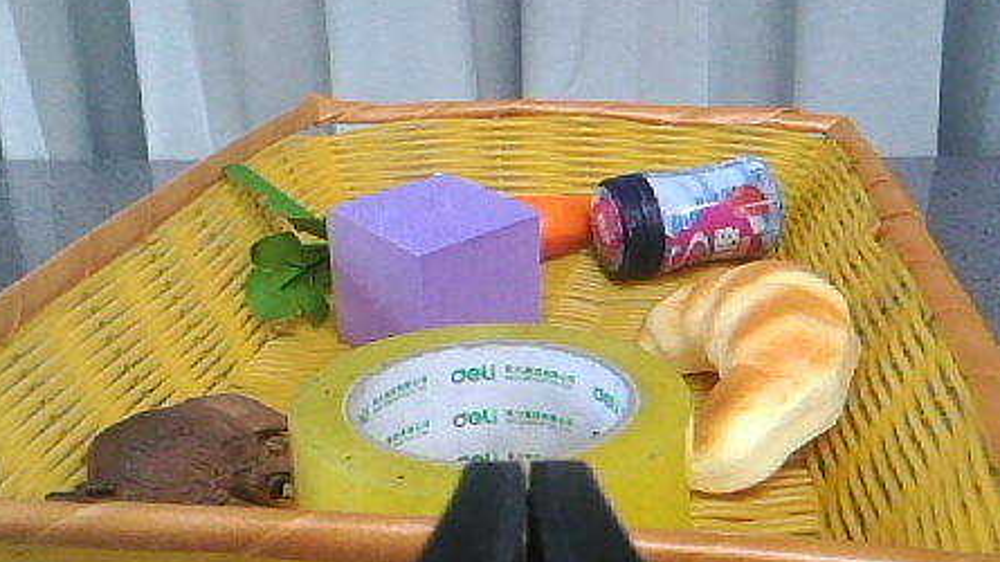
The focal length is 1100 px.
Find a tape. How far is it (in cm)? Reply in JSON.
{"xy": [389, 419], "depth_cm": 32.6}
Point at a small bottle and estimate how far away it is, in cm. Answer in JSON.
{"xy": [659, 221], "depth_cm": 48.7}
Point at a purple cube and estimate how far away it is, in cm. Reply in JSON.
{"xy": [434, 250], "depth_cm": 39.4}
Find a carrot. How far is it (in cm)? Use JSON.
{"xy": [565, 214], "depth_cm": 52.5}
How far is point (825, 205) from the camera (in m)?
0.494
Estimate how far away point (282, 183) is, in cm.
50.6
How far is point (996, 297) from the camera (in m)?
0.504
